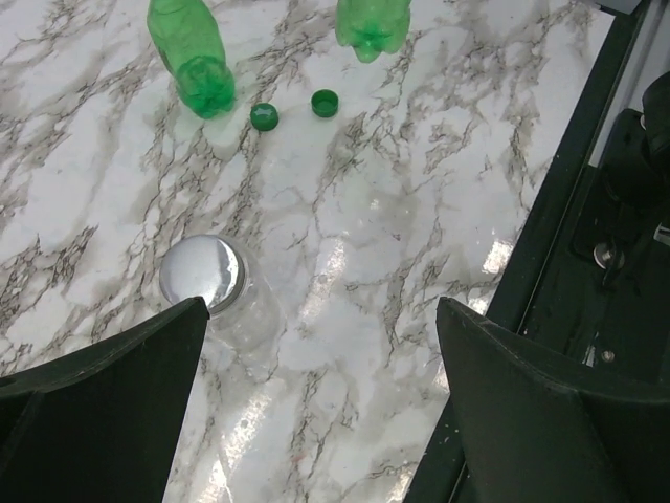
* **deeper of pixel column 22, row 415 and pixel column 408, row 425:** pixel column 408, row 425
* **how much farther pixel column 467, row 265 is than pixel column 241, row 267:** 13.6 centimeters
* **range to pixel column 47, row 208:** 41.3 centimeters
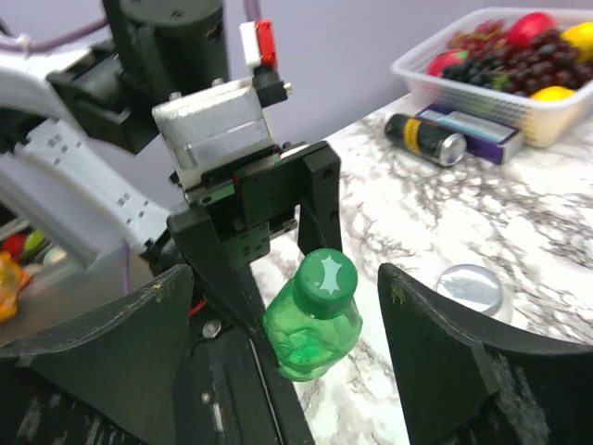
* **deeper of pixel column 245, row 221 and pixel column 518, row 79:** pixel column 518, row 79
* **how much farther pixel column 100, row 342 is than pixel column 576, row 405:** 3.4 centimeters
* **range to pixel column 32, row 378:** 6.0 centimeters
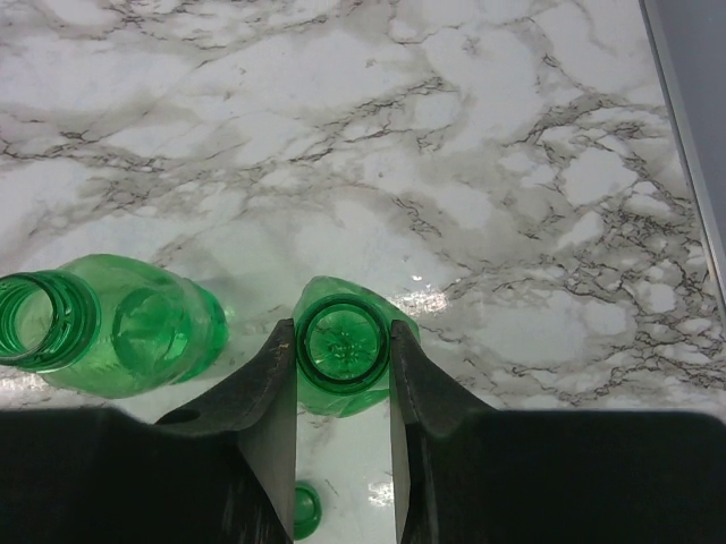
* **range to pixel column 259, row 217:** 29.4 centimeters
